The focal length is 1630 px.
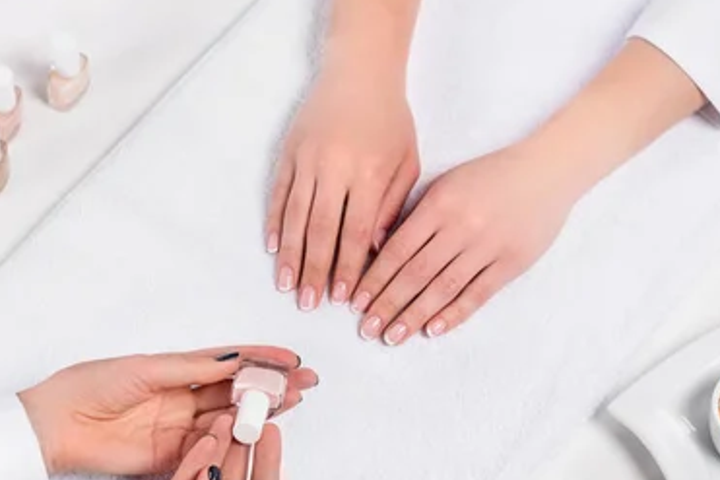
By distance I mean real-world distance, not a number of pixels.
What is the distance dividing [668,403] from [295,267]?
29cm

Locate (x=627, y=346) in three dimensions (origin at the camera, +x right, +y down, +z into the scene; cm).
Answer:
(20, 8, 121)

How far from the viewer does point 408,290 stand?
47.2 inches

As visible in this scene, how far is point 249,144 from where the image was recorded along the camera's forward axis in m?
1.27

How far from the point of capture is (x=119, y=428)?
109 cm

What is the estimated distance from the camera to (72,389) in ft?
3.55

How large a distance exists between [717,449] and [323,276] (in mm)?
308

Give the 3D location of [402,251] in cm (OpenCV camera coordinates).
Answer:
(3, 1, 121)

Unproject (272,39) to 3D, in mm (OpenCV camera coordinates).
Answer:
(-71, -162, 1331)

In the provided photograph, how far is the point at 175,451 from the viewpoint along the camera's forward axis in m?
1.10

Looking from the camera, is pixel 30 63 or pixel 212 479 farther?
pixel 30 63

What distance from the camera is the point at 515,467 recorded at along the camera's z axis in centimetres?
115

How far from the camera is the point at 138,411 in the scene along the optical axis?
1104 millimetres

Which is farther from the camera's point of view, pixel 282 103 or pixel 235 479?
pixel 282 103

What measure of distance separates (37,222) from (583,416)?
1.42 ft

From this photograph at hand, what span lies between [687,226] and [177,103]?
0.41 m

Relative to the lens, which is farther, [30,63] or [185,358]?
[30,63]

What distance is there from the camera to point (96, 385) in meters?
1.08

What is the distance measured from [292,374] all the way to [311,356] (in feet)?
0.20

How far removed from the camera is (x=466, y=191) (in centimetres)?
123

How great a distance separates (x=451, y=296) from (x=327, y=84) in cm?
20
